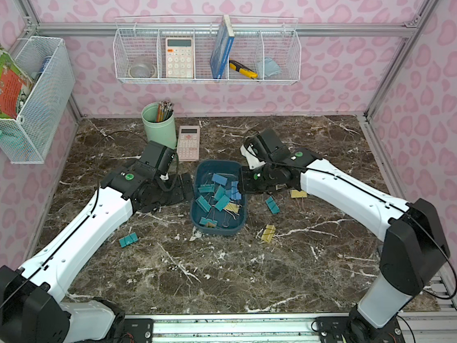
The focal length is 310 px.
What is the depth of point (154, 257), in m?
0.88
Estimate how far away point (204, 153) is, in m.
1.11
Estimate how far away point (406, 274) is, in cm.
46.0
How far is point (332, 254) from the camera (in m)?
0.88
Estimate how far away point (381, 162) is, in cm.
111.2
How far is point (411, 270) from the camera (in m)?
0.45
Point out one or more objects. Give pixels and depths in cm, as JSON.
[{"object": "yellow binder clip", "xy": [270, 229], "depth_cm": 91.4}, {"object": "teal binder clip", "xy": [274, 207], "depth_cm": 95.9}]
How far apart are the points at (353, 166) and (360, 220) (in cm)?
60.7
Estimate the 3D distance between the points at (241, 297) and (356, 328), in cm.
27.5
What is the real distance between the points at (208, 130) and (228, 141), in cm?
9.5
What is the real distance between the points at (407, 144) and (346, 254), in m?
0.47
